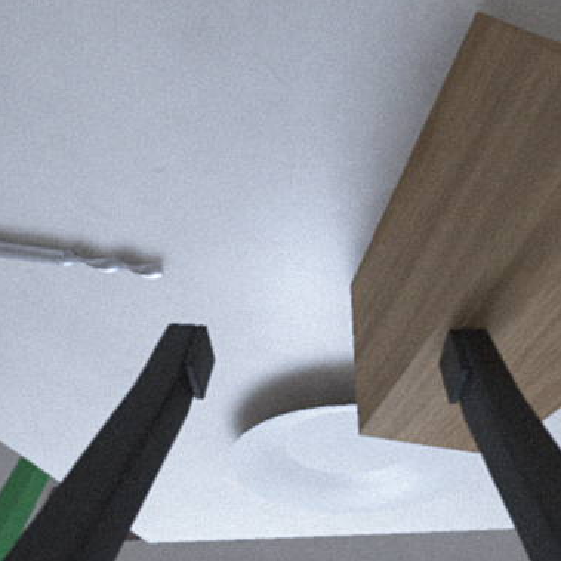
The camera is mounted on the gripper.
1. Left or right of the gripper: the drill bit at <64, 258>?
From what I can see, left.
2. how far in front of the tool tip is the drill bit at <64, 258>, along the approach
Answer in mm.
Looks like 83 mm.
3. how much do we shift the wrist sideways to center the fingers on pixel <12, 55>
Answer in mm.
118 mm to the left to line up with pixel <12, 55>.
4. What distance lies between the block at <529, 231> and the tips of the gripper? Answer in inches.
approx 2.4 in
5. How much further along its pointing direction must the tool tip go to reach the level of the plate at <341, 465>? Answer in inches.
Roughly 3.8 in.
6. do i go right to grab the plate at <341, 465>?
yes
